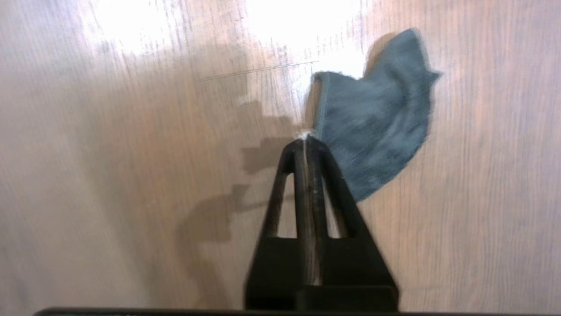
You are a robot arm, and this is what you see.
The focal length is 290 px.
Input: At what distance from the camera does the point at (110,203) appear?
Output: 0.336m
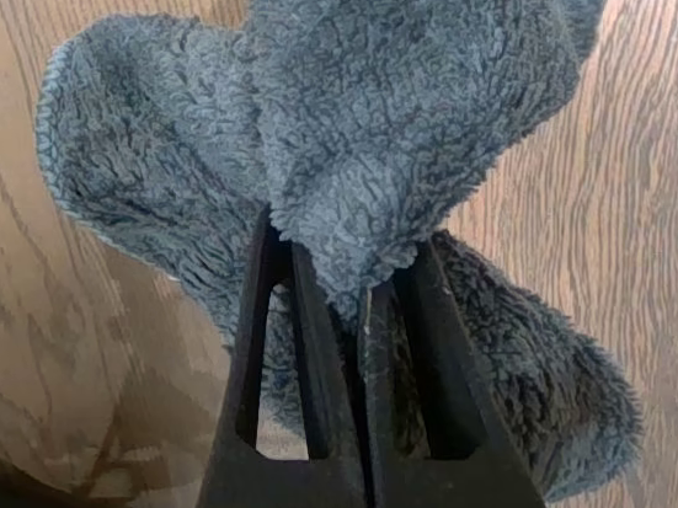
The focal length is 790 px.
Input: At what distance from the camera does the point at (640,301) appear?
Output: 0.520m
